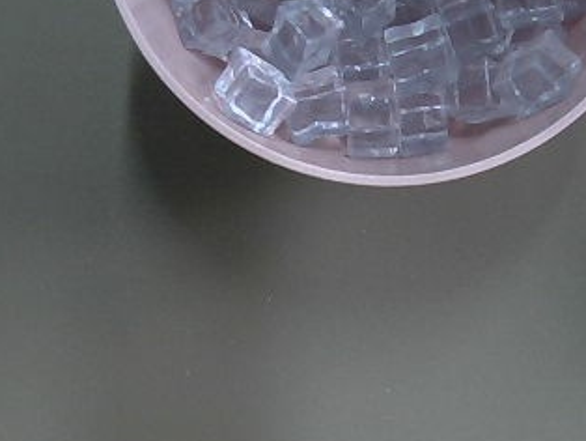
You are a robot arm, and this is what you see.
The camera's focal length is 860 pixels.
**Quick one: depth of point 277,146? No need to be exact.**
roughly 31 centimeters

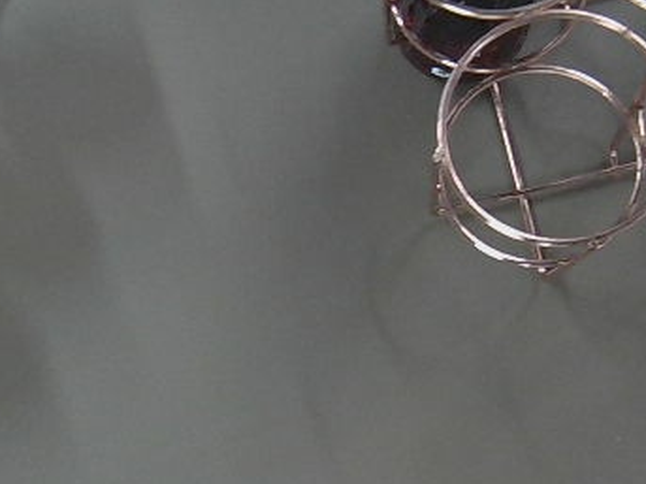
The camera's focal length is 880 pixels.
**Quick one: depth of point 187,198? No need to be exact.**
roughly 45 centimeters

